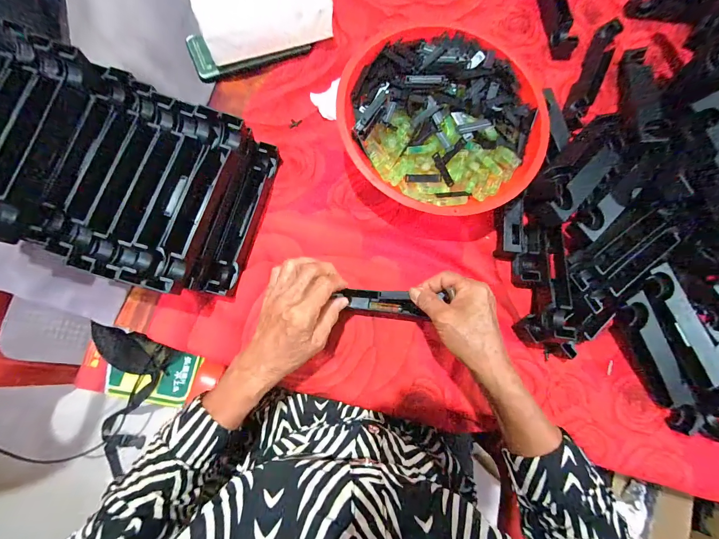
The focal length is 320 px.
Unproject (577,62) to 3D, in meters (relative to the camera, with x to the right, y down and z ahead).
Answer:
(0.334, -0.317, 0.483)

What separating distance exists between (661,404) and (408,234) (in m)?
0.39

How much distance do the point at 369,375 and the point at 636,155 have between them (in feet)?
1.49

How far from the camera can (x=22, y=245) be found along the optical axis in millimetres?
369

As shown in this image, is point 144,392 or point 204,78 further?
point 144,392

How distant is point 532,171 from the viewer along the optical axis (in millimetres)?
367

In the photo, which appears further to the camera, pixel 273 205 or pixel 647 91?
pixel 647 91

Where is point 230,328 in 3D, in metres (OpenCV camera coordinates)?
(-0.158, 0.072, 0.385)

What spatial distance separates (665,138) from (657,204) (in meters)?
0.09

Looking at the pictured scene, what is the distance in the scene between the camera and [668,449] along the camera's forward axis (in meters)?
0.41

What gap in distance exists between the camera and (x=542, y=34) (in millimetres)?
490

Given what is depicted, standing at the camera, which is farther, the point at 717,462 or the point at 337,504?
the point at 717,462

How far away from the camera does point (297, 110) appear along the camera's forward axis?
43.9 cm

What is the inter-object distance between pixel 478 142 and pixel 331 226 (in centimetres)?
20.8

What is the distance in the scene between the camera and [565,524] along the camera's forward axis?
0.923 feet

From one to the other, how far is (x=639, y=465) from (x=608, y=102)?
0.51 metres

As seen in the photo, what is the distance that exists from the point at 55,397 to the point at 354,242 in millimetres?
995

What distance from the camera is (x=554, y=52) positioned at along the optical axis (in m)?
0.48

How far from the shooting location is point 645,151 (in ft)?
1.36

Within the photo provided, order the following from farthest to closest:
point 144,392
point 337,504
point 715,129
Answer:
point 144,392, point 715,129, point 337,504

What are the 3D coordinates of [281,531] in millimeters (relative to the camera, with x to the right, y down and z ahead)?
(-49, 167, 201)

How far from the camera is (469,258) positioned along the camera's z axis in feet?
1.36

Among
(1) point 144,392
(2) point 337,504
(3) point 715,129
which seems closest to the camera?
(2) point 337,504
